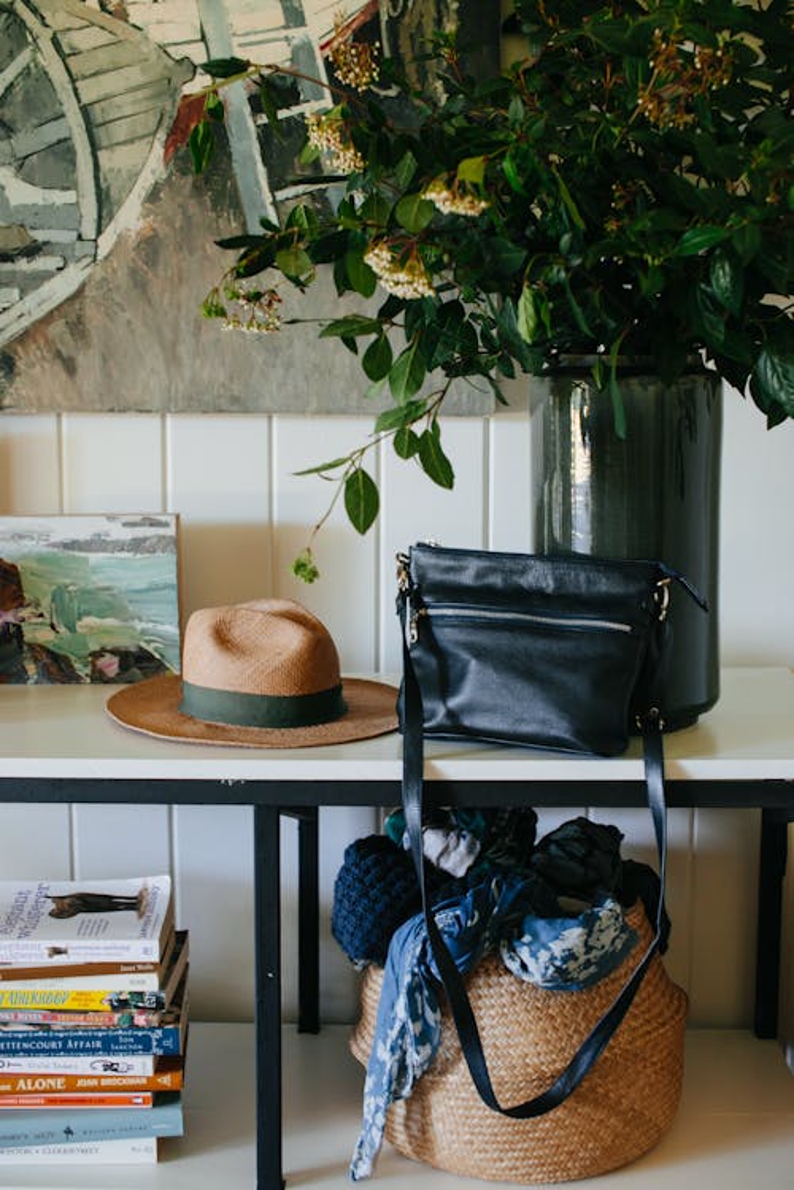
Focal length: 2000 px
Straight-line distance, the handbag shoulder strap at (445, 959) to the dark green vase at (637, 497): 1.8 feet.
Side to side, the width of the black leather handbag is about 0.9 feet.
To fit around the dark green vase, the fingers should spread 0.7 feet.
